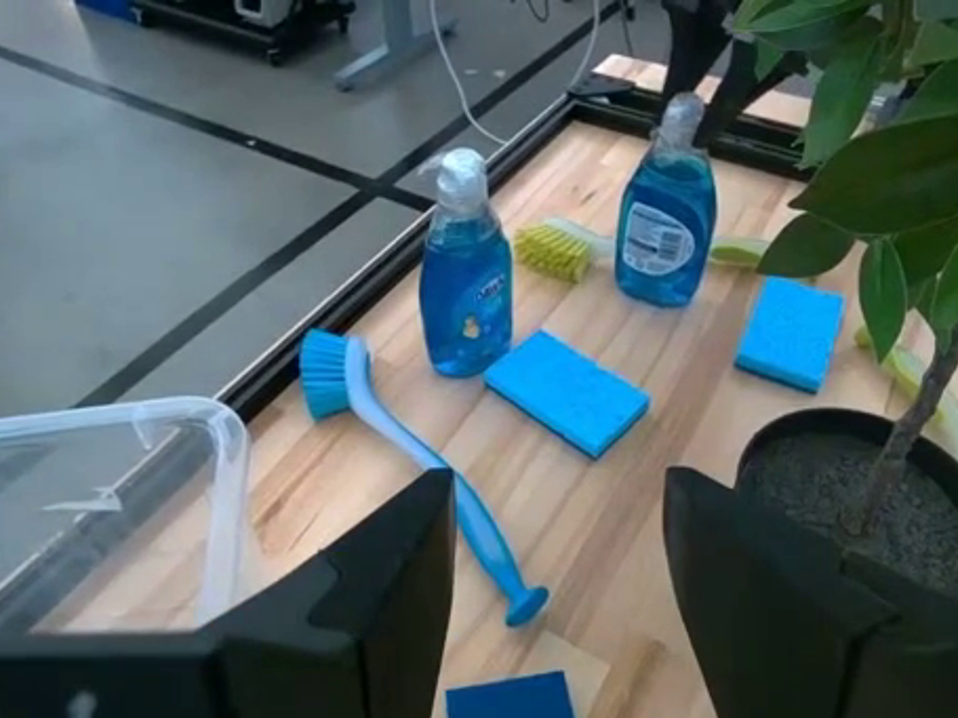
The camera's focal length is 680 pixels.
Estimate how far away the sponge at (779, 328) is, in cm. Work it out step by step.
Physical span ≈ 6.3 cm
Endpoints: (750, 319), (832, 346)
Span in pixels = sqrt((832 - 750)^2 + (346 - 319)^2) = 86 px
Depth = focal length * physical span / span in pixels = 680 * 6.3 / 86 = 49.8 cm
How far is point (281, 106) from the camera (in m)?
2.615
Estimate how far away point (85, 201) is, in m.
2.186
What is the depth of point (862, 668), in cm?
5.7
